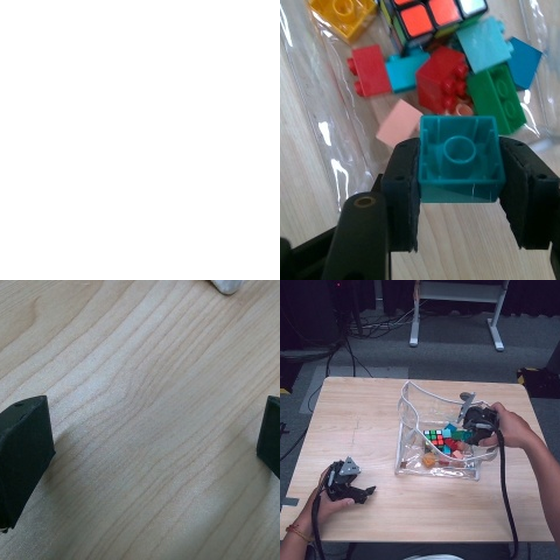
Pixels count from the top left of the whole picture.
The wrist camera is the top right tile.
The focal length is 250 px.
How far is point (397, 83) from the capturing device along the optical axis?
172 mm

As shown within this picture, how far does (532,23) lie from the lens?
0.710 feet

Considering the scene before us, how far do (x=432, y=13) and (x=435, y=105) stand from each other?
5.7 centimetres

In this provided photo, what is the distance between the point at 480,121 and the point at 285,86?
0.523ft

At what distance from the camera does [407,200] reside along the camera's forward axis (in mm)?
69

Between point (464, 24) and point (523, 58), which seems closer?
point (464, 24)

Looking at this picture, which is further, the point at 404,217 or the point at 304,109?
the point at 304,109

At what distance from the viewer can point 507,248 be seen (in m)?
0.234

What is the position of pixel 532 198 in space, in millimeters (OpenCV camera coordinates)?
(31, 16, 67)

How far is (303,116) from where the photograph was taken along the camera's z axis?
196 mm

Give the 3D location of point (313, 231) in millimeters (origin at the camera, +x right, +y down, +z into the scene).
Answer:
(-83, 72, 205)

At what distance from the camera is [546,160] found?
0.231 meters

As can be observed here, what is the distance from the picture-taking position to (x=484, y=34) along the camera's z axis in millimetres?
170

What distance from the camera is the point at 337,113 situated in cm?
19.9

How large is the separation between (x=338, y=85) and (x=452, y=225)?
0.150 meters

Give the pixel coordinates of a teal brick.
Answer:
(459, 159)

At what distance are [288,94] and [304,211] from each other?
90 millimetres

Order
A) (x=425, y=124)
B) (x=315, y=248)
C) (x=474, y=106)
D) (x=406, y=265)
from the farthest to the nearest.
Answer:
(x=406, y=265) → (x=474, y=106) → (x=425, y=124) → (x=315, y=248)
